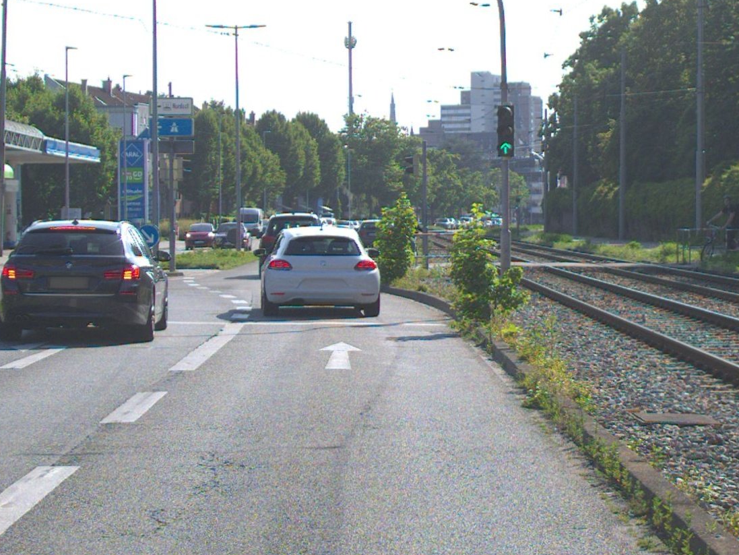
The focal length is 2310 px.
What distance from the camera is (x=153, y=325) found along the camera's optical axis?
89.4ft

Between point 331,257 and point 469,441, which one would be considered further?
point 331,257

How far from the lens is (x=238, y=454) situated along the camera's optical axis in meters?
15.6

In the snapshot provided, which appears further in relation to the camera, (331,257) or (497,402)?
(331,257)

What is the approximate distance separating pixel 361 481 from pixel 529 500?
1284 millimetres

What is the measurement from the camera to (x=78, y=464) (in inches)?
587

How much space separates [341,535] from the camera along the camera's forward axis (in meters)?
11.6

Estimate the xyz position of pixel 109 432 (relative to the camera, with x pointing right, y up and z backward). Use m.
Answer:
(-1.94, -1.14, -17.23)

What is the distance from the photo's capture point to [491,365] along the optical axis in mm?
25309

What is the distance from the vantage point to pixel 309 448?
52.3 feet

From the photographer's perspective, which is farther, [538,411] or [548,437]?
[538,411]

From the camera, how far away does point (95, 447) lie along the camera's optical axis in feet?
52.5

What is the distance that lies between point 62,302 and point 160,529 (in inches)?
612

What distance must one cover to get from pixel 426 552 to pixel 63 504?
2618mm

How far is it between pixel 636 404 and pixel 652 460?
15.7 ft

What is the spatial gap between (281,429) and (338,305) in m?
17.0

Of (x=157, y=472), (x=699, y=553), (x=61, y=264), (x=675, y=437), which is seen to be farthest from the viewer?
(x=61, y=264)

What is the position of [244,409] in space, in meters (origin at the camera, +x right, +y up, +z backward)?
(-1.03, -1.08, -19.08)

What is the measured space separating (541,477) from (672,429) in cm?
284

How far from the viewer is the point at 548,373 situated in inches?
876

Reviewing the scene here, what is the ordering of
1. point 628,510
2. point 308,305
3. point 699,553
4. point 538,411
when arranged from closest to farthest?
point 699,553 < point 628,510 < point 538,411 < point 308,305

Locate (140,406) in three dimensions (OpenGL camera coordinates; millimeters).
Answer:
(-1910, -1073, -19298)

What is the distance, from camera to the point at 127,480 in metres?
14.0
